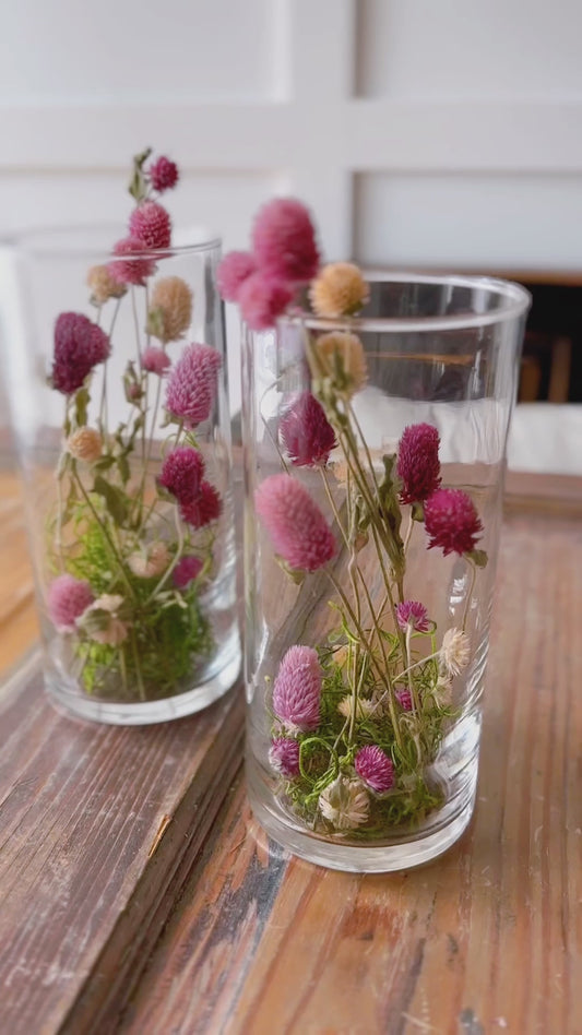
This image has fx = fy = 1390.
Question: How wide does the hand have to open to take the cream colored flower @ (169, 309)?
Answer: The cream colored flower @ (169, 309): about 0.6 inches.

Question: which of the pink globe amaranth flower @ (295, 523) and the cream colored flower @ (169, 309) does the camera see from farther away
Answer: I think the cream colored flower.

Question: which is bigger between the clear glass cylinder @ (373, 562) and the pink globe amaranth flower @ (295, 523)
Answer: The clear glass cylinder is the bigger object.

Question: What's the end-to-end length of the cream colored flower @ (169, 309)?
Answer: Maybe 1.0 inches.

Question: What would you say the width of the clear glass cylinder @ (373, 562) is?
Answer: That'd be about 3.3 inches.

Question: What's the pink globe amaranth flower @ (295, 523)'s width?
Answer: Around 0.7 inches across.

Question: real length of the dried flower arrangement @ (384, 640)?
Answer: I'd put the dried flower arrangement @ (384, 640) at 8.6 inches.

